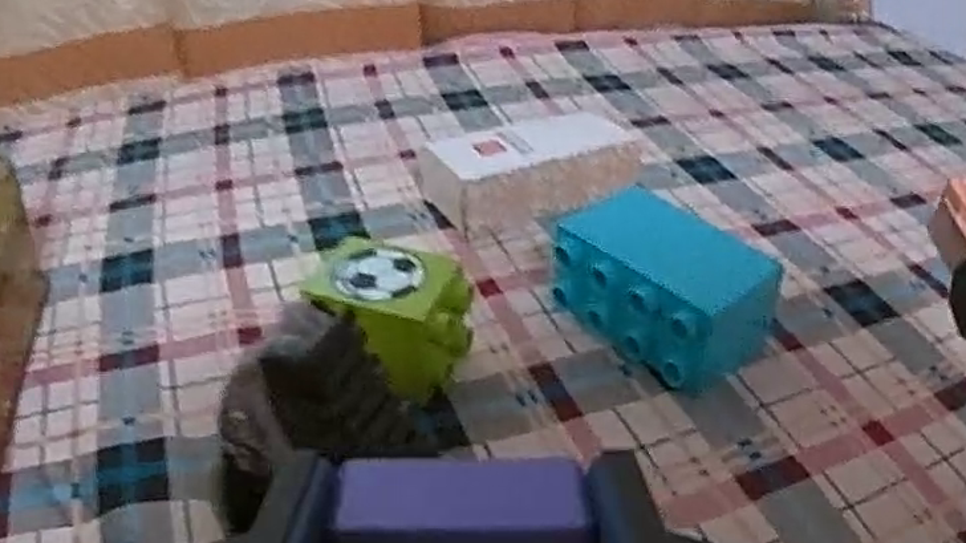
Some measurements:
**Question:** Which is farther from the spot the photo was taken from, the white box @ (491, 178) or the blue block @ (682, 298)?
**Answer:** white box

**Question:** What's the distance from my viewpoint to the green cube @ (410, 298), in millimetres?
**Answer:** 226

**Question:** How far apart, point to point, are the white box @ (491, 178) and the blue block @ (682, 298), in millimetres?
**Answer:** 98

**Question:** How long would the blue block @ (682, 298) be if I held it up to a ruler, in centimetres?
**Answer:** 7.5

